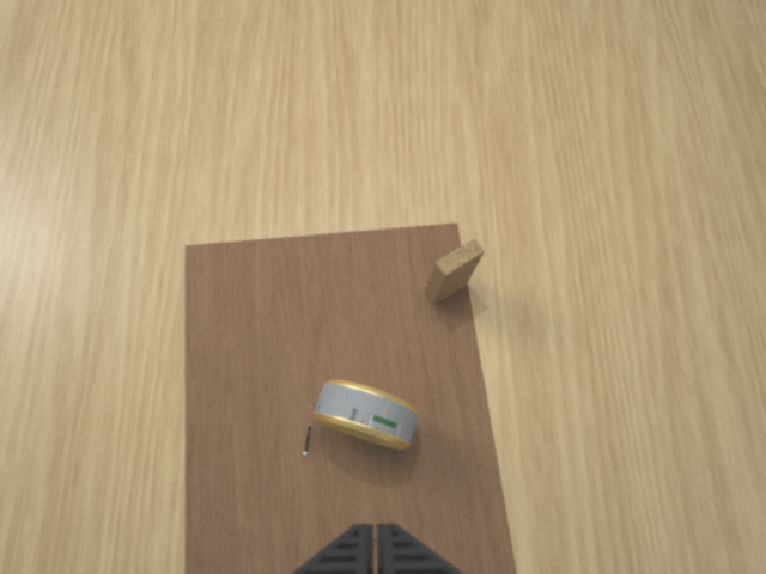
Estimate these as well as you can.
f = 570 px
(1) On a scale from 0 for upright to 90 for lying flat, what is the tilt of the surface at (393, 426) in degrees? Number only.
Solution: 56
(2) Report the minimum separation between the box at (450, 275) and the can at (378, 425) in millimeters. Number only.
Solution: 108
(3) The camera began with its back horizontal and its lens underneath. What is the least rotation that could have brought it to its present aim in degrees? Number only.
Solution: 19
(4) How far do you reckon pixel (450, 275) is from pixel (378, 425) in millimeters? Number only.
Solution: 141
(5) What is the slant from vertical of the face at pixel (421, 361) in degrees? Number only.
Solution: 90
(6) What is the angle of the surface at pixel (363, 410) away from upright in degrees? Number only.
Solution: 87
